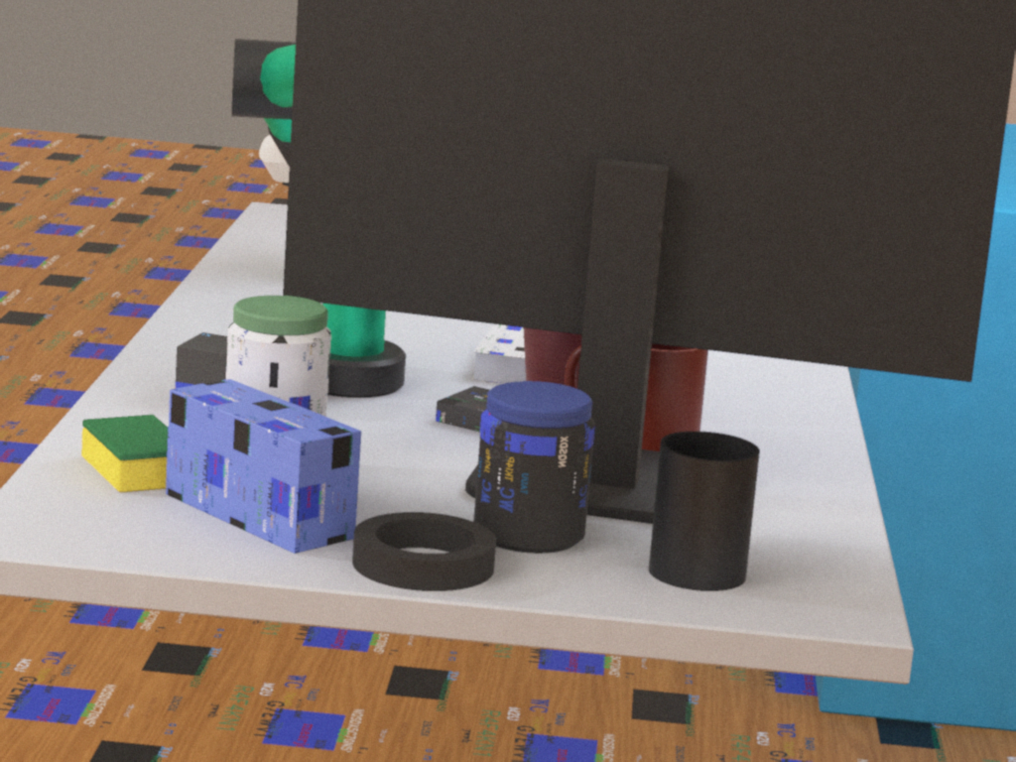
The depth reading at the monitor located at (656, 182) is 195 cm.
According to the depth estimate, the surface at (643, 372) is 200 cm from the camera.
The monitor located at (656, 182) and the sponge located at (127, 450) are 48 cm apart.
